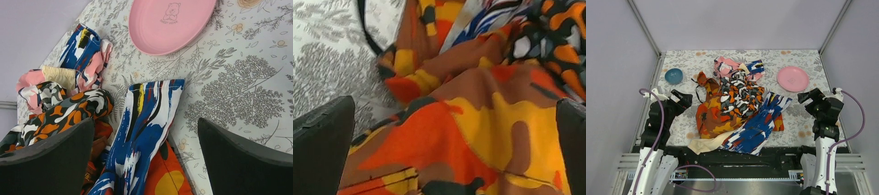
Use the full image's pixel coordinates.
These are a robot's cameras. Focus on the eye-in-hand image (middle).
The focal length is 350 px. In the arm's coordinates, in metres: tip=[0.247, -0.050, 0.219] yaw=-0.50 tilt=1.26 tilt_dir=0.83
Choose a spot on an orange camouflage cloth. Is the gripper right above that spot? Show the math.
Orange camouflage cloth: pixel (474, 144)
Where the gripper would land: (313, 135)
Gap right in the image: about 0.087 m
Gap up in the image: about -0.008 m
Image right, in the arm's axes = (cos(yaw), sin(yaw)) = (cos(-0.50), sin(-0.50)) = (0.878, -0.479)
Image up, in the arm's axes = (-sin(yaw), cos(yaw)) = (0.479, 0.878)
Move = gap right * image right + gap up * image up = 0.087 * (0.878, -0.479) + (-0.008) * (0.479, 0.878) = (0.073, -0.049) m
Target = tip + move = (0.247, -0.050) + (0.073, -0.049) = (0.320, -0.099) m
Length of the move = sqrt(0.073^2 + (-0.049)^2) = 0.088 m
Lined up (within 0.02 m)? 0.088 >= 0.02, so no
